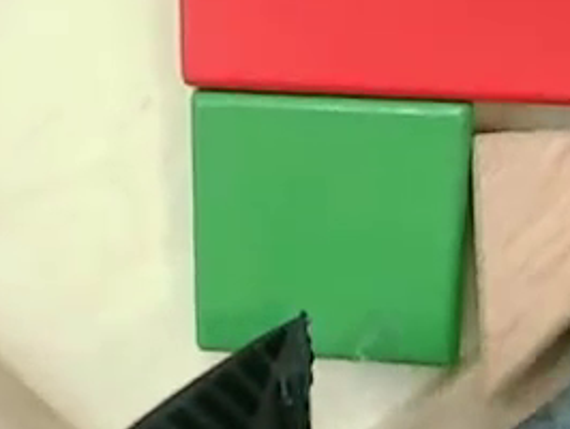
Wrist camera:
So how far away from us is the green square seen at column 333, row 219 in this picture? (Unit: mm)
125

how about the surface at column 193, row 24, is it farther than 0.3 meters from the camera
no

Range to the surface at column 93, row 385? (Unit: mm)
147

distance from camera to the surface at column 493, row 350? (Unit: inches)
5.0

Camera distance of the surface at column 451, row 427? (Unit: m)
0.133

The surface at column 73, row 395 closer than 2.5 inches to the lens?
no

